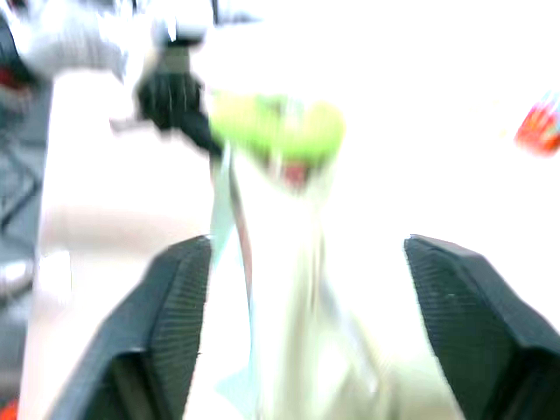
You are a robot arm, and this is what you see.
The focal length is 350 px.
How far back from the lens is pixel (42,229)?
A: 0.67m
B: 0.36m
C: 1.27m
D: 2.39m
B: 0.36m
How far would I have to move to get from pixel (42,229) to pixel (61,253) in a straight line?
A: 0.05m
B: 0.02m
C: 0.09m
A: 0.05m
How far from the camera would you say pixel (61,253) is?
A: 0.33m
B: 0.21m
A: 0.33m
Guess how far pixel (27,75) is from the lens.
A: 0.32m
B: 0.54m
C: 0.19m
A: 0.32m
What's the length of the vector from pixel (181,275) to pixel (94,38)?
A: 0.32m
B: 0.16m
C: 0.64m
A: 0.32m
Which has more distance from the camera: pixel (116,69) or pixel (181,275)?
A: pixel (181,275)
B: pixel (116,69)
B: pixel (116,69)
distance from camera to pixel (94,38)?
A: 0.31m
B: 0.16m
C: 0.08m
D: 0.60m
A: 0.31m
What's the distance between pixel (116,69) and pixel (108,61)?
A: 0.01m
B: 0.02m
A: 0.01m
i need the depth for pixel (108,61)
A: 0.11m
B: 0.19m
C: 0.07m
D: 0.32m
D: 0.32m
